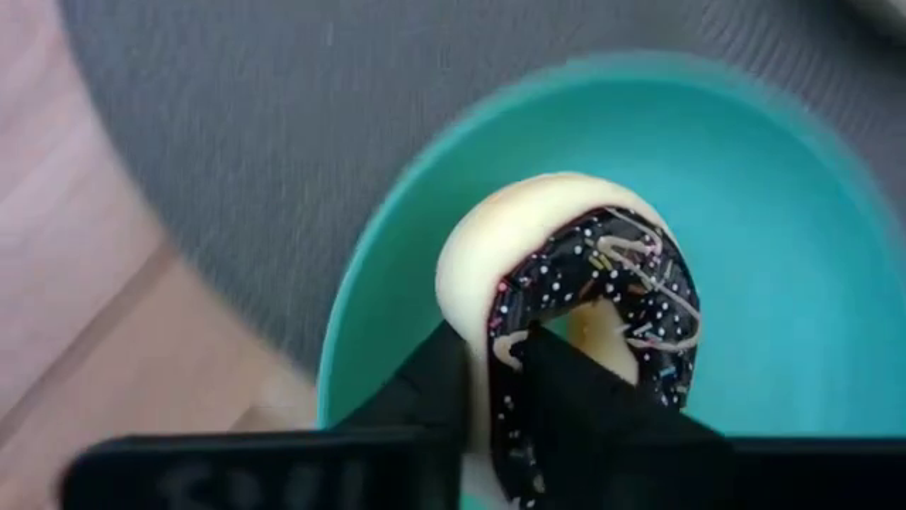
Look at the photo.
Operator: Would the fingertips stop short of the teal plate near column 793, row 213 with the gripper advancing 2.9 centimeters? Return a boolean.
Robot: true
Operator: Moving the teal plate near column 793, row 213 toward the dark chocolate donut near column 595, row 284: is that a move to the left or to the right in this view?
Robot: left
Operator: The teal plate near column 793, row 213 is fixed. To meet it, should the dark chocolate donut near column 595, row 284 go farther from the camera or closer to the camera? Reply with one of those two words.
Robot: farther
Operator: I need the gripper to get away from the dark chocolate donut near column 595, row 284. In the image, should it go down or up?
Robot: down
